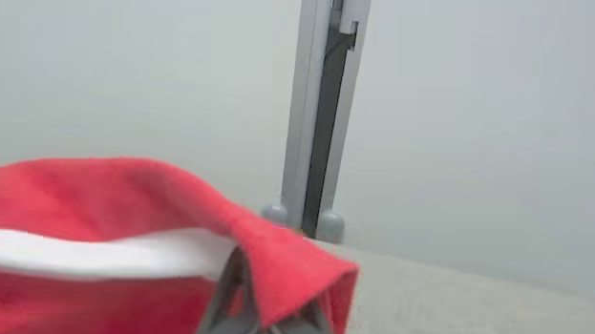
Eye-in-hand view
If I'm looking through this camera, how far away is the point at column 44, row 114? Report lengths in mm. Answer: Around 770 mm.
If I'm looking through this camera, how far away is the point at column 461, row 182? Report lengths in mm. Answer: Around 664 mm.
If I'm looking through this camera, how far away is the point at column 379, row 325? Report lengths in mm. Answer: Around 279 mm.
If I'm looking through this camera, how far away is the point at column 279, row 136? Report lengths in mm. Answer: Around 699 mm.
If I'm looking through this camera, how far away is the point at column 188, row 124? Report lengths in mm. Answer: Around 723 mm.
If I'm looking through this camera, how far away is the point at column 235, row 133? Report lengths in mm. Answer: Around 712 mm.
